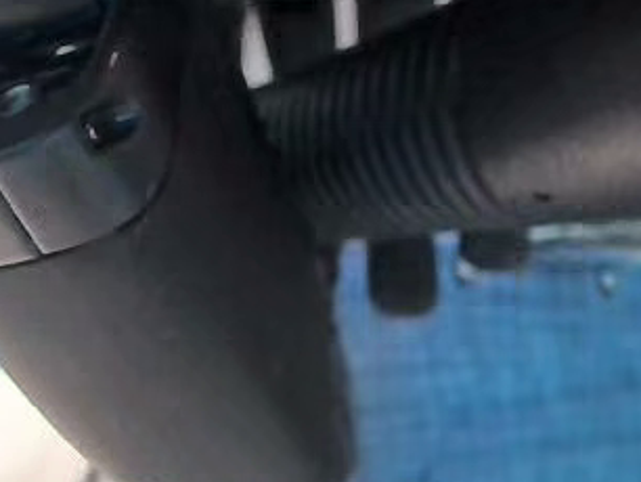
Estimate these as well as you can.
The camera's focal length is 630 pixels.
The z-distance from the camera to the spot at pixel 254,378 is 7 centimetres.
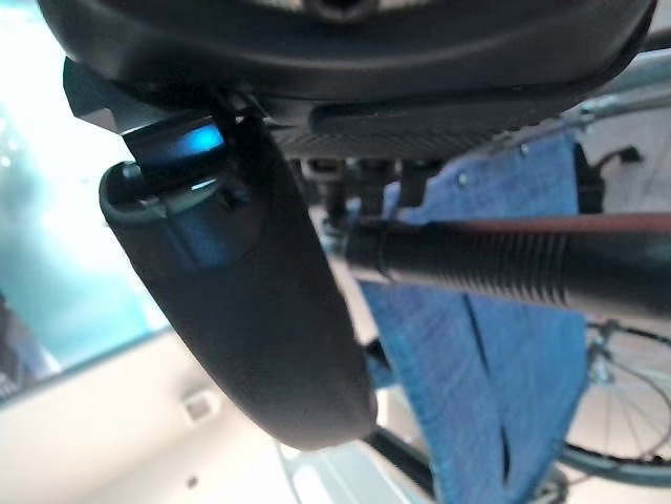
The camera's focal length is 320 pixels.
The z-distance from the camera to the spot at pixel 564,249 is 9 centimetres.
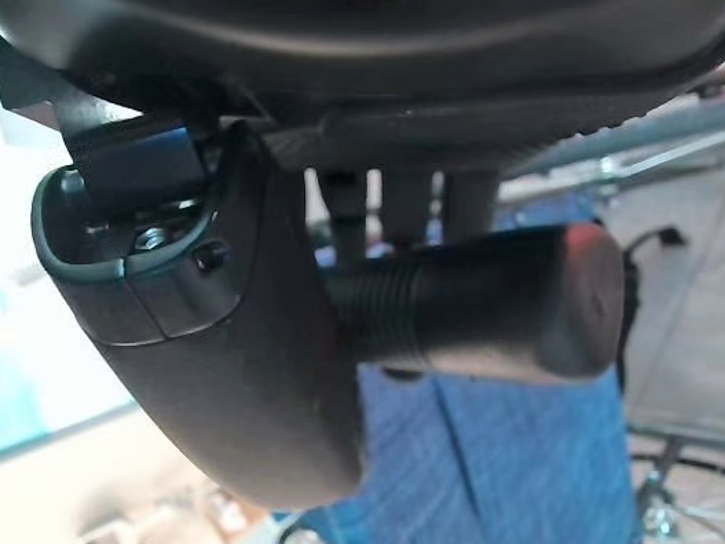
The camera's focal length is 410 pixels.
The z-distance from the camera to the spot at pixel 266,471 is 7 centimetres.
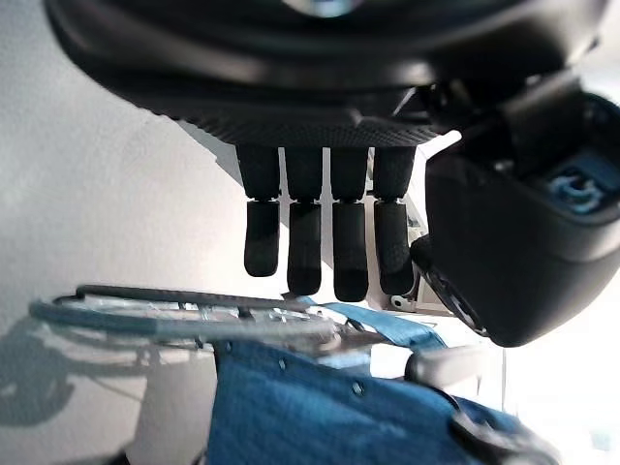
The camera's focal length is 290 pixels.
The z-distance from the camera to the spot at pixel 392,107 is 6 centimetres.
